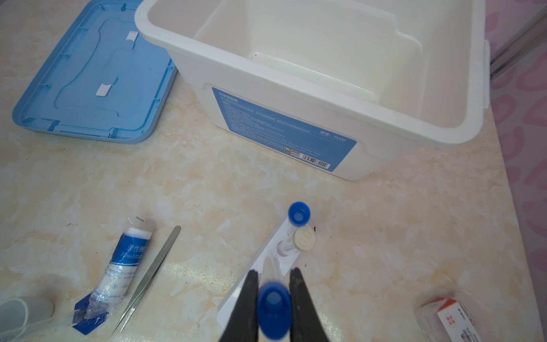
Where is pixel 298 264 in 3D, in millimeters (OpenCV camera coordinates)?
(38, 123, 272)

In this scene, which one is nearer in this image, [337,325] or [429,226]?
[337,325]

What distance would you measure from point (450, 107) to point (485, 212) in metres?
0.246

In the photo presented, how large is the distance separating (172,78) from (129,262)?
302mm

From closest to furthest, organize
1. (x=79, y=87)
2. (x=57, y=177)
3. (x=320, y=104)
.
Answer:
(x=320, y=104) < (x=57, y=177) < (x=79, y=87)

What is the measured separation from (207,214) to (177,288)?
98 millimetres

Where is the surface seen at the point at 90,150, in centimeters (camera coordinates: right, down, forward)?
(-30.8, -3.2, 32.6)

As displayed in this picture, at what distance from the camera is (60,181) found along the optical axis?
12.06 inches

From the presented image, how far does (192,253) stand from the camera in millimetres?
274

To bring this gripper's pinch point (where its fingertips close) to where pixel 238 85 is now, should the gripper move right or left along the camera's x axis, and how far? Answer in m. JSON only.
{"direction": "left", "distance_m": 0.035}

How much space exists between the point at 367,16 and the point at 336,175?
0.737 ft

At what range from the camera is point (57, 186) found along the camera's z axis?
30.3 cm

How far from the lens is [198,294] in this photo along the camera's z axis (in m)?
0.257

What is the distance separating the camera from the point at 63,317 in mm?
245

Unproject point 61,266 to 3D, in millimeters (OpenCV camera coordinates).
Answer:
(-292, 124, 264)

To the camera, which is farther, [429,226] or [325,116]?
[429,226]

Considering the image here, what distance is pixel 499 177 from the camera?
12.67 inches

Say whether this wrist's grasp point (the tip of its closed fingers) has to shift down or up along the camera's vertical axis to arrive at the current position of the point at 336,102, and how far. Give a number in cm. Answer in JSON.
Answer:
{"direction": "up", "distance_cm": 10.2}

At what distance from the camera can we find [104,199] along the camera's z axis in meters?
0.297

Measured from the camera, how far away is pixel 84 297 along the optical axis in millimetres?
251

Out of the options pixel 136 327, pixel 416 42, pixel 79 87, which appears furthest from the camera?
pixel 79 87

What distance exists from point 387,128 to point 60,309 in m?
0.429

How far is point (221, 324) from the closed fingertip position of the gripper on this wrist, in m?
0.201

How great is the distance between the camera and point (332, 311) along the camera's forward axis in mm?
253

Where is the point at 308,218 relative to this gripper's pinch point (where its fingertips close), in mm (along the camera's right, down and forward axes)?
(26, -20, 35)

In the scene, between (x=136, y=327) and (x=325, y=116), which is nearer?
(x=325, y=116)

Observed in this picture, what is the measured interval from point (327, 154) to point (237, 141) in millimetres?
159
